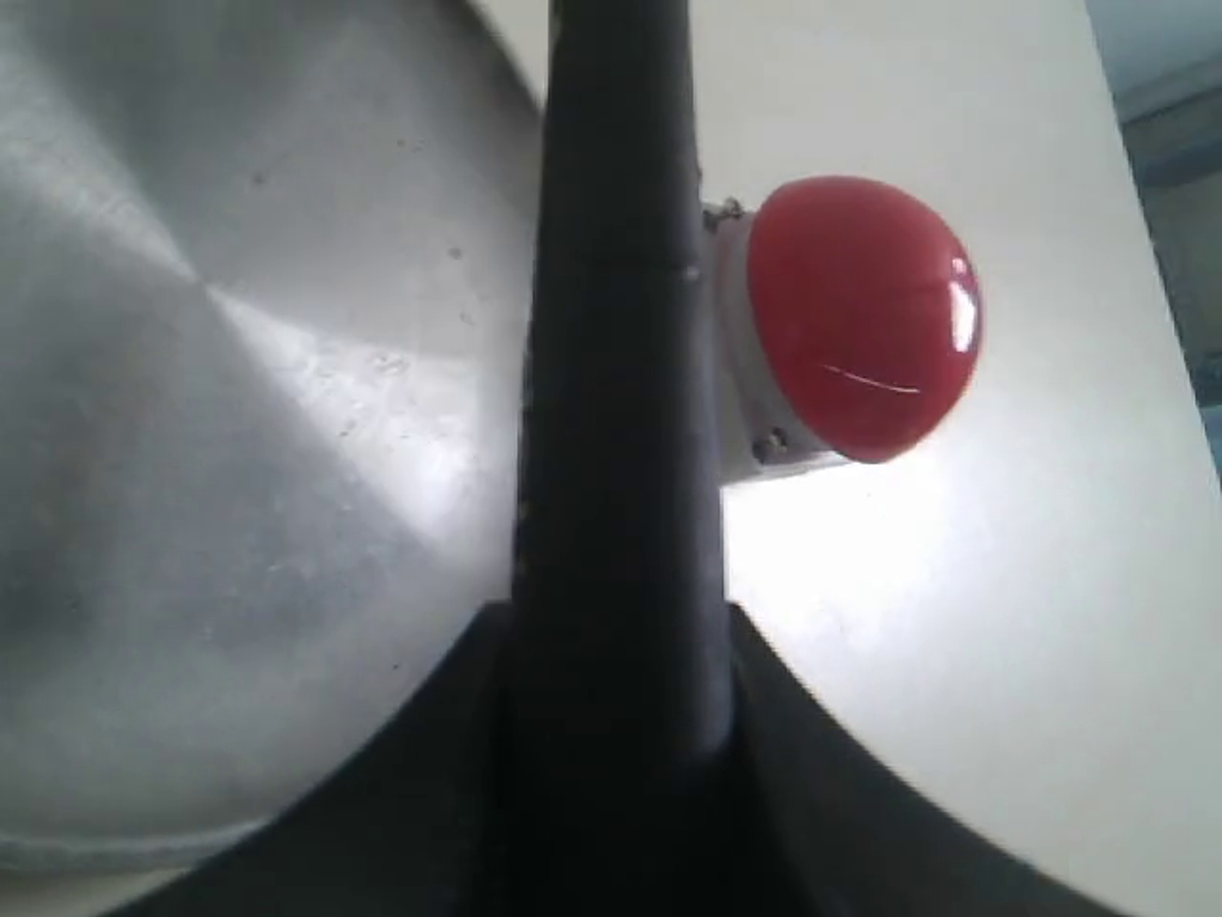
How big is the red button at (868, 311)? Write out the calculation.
Physical size: about 8.5 cm
Endpoints: (824, 177), (913, 444)
Apparent size = sqrt((913 - 824)^2 + (444 - 177)^2) = 281 px
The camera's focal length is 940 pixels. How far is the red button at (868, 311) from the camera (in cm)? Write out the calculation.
Depth = focal length * physical size / apparent size = 940 * 8.5 / 281 = 28.4 cm
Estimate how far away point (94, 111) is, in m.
0.180
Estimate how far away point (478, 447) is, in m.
0.228
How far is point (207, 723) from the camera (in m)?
0.168
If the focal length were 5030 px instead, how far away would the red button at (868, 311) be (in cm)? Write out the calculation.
Depth = focal length * physical size / apparent size = 5030 * 8.5 / 281 = 152.2 cm
